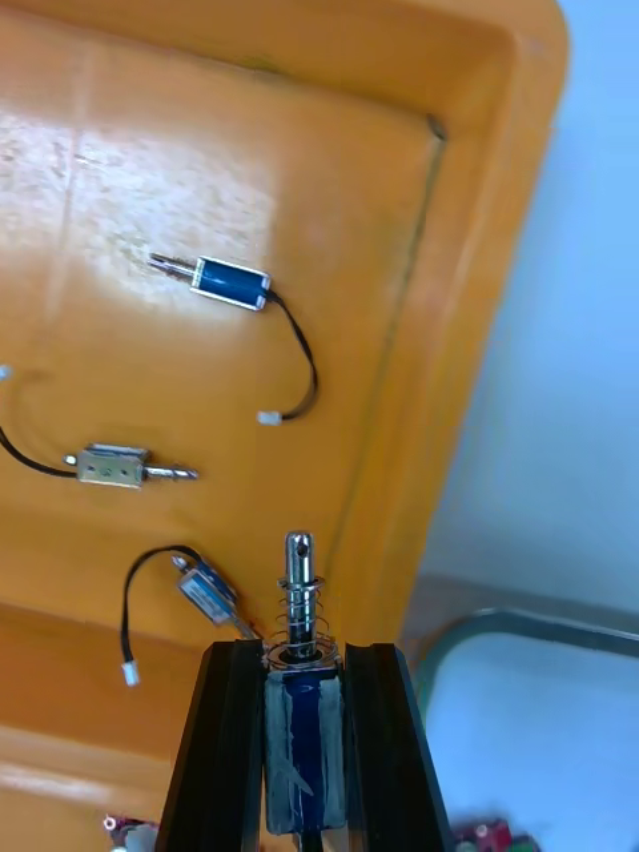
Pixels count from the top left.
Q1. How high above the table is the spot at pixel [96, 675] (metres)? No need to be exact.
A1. 0.03 meters

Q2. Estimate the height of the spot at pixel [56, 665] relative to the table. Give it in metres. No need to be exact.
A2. 0.03 meters

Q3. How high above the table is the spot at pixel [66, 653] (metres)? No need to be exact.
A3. 0.02 meters

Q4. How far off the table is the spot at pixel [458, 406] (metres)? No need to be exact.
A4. 0.07 meters

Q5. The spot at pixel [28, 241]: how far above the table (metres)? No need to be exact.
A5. 0.00 meters

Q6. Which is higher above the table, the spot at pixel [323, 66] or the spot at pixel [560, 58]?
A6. The spot at pixel [560, 58]

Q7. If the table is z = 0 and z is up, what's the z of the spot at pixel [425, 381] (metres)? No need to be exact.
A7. 0.07 meters

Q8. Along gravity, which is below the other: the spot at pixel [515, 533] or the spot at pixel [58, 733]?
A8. The spot at pixel [515, 533]

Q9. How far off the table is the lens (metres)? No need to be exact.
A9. 0.24 meters

